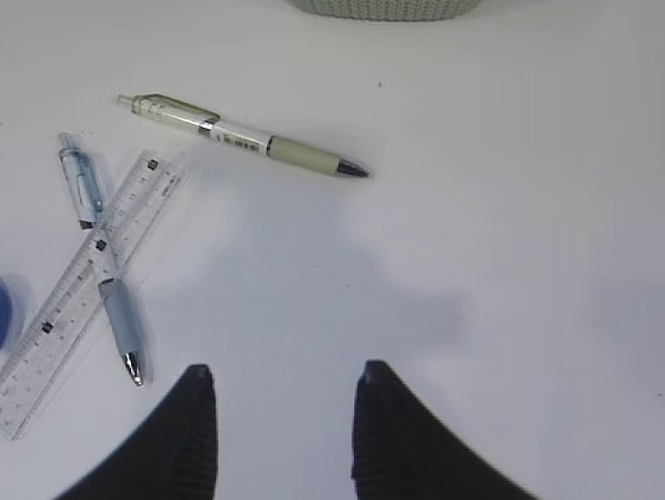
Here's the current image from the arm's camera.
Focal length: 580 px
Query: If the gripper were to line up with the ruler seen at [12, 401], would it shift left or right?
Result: The answer is left.
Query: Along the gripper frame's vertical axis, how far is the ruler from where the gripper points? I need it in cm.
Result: You need 11.7 centimetres down.
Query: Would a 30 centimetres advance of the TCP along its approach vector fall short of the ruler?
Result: No.
